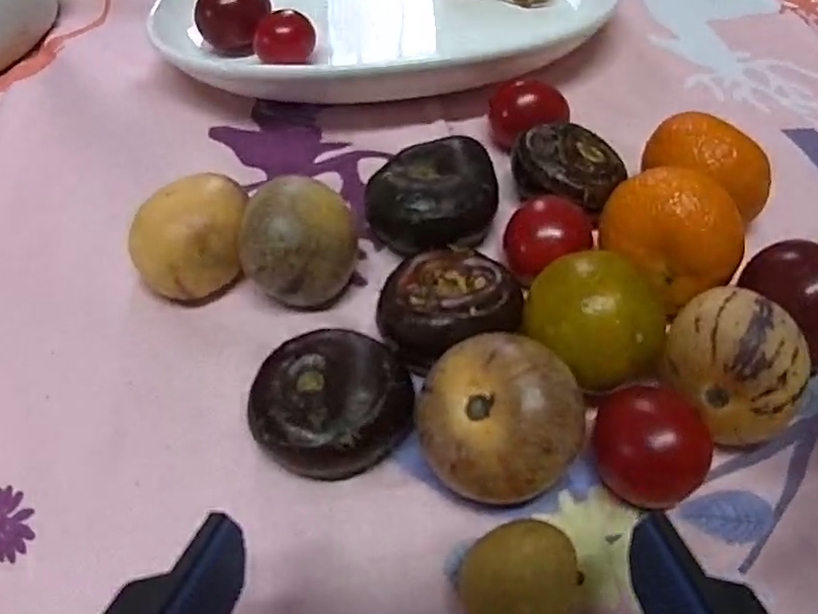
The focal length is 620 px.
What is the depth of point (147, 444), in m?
0.171
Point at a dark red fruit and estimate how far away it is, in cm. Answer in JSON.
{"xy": [229, 9], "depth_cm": 26.3}
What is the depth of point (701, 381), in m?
0.148
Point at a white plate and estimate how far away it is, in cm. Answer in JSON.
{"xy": [397, 32], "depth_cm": 29.4}
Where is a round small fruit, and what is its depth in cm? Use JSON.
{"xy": [522, 591], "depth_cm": 12.5}
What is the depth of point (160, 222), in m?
0.184
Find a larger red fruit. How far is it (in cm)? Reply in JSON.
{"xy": [651, 439], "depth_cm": 14.1}
